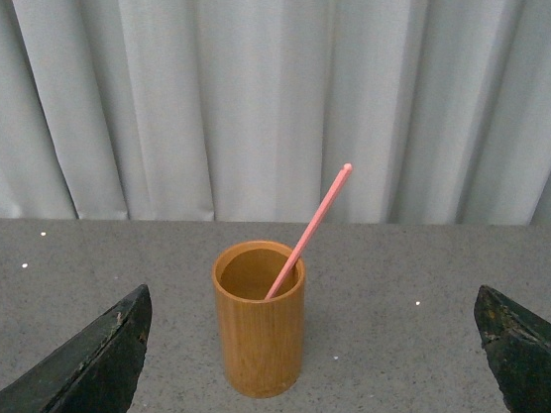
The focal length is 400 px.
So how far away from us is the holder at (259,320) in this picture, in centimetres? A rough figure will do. Around 32 centimetres
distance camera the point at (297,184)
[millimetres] Around 607 millimetres
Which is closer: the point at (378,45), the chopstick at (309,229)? The chopstick at (309,229)
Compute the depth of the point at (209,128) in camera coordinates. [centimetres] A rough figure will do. Around 59 centimetres
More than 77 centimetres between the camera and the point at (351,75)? No
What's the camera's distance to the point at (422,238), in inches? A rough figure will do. Around 24 inches
